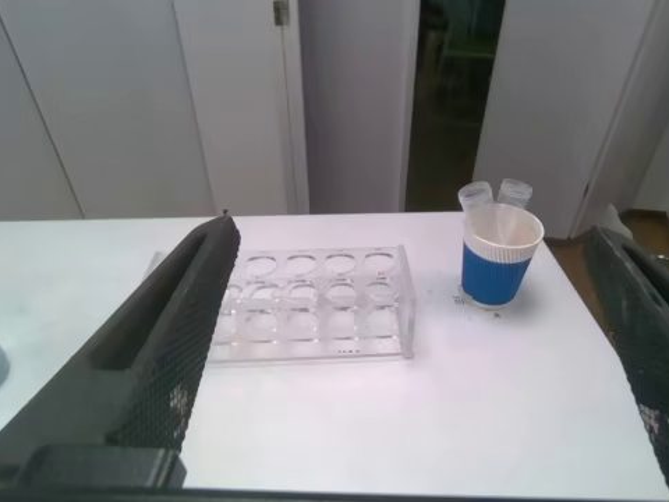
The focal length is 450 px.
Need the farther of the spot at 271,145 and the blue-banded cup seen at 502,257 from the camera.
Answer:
the spot at 271,145
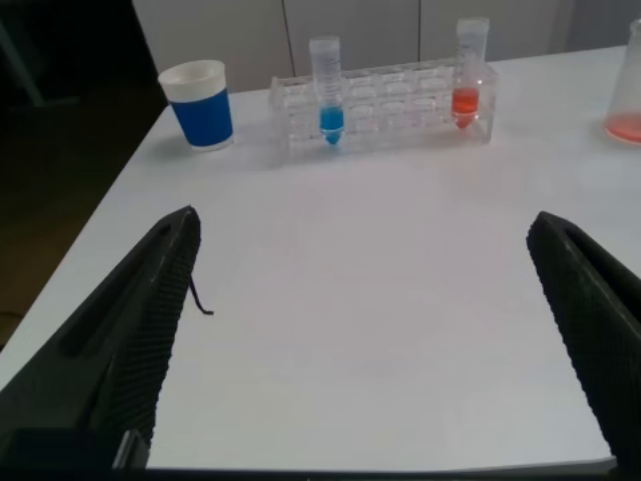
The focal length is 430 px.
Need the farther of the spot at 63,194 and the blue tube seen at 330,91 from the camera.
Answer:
the spot at 63,194
